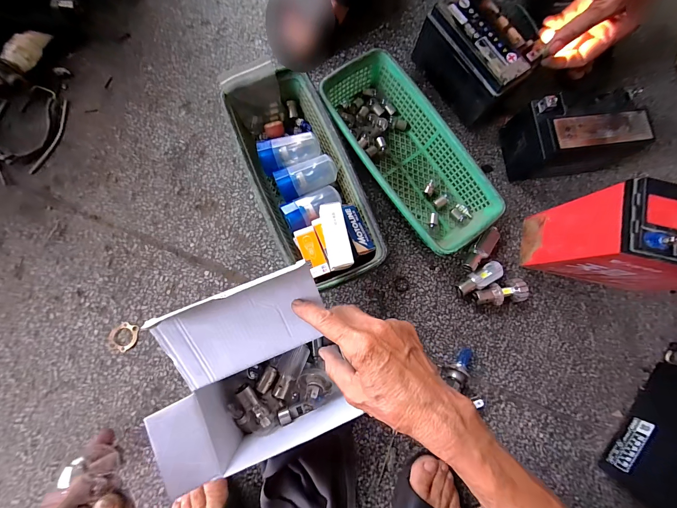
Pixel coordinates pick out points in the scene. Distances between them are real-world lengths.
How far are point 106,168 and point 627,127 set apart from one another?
703 mm

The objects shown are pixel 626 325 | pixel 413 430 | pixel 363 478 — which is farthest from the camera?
pixel 626 325

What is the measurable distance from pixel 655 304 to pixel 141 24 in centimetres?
89.3

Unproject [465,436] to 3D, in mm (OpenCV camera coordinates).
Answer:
(93, 135, 218)

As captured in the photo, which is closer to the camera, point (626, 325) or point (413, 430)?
point (413, 430)

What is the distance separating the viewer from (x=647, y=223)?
28.9cm

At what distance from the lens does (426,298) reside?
17.10 inches

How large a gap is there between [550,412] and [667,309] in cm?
24.7

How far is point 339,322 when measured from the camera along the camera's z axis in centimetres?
25.3

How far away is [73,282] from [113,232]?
82 millimetres

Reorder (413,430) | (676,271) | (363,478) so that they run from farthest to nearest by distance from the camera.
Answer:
(363,478) > (676,271) > (413,430)

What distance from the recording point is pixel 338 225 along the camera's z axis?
0.353 metres

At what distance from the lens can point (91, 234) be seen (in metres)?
0.407

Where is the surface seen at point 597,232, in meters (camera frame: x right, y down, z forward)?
(0.287, -0.024, 0.328)

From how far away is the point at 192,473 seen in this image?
0.279 m

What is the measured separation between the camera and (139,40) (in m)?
0.449

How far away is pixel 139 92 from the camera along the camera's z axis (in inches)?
17.23

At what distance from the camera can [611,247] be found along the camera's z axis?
0.308 metres

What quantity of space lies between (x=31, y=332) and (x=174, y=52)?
44.0cm

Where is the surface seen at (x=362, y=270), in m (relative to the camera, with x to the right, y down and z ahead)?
(0.030, 0.020, 0.362)

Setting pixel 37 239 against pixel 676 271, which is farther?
pixel 37 239

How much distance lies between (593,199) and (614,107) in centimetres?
15.1
